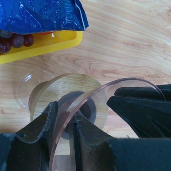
lateral correction for the yellow tray at [16, 53]	6.5 centimeters to the left
remaining stroke from fingertips to the yellow tray at [16, 53]	9.2 centimeters
